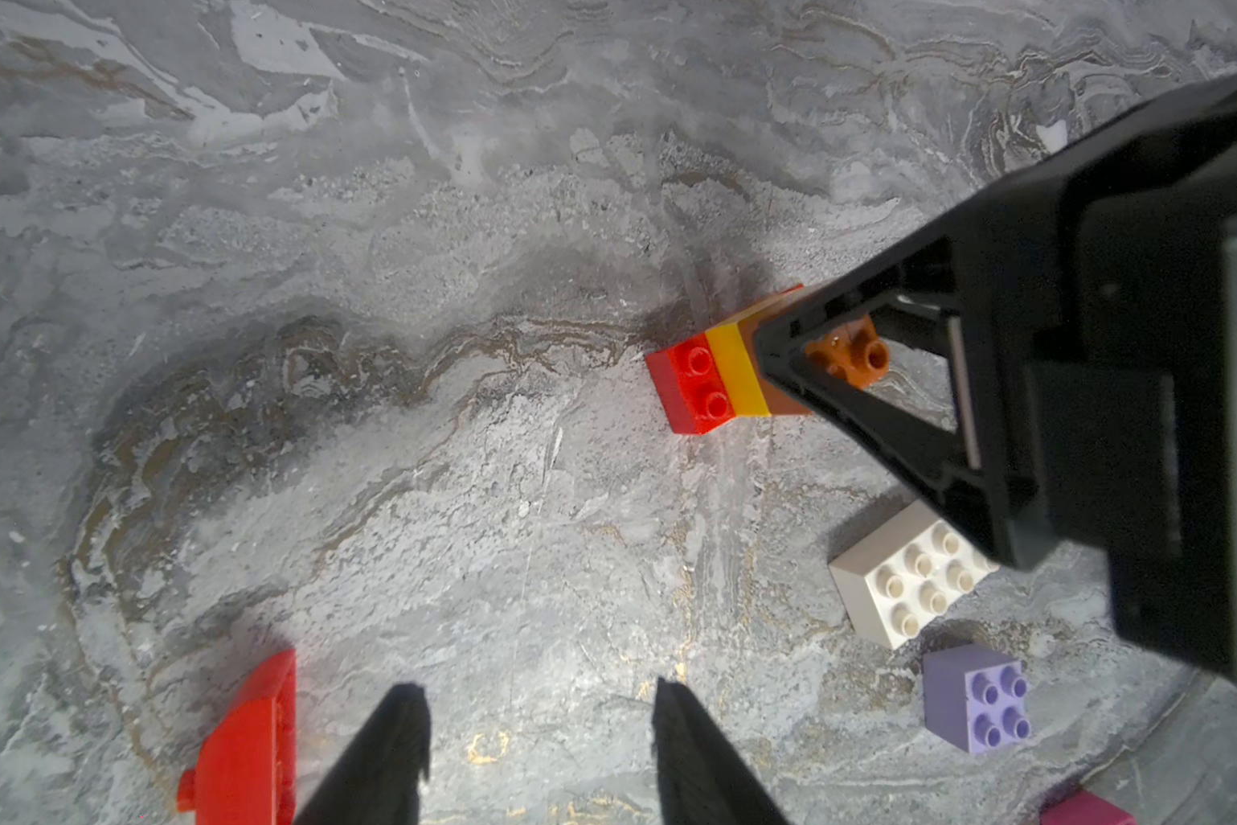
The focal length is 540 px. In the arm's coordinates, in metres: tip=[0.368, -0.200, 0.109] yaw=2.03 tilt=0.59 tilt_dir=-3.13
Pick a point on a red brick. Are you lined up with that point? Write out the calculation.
Red brick: pixel (246, 782)
Where the gripper would land: (467, 583)
Error right in the picture ≈ -0.062 m
Error up in the picture ≈ -0.036 m
Picture right, in the arm's axes = (cos(yaw), sin(yaw)) = (cos(2.03), sin(2.03)) = (-0.443, 0.896)
Picture up, in the arm's axes = (-sin(yaw), cos(yaw)) = (-0.896, -0.443)
Move = error right * picture right + error up * picture up = -0.062 * (-0.443, 0.896) + (-0.036) * (-0.896, -0.443) = (0.060, -0.040) m
Target = tip + move = (0.368, -0.200) + (0.060, -0.040) = (0.428, -0.240) m
Distance to move = sqrt(0.060^2 + (-0.040)^2) = 0.072 m
Lined up (within 0.02 m)? 0.072 >= 0.02, so no
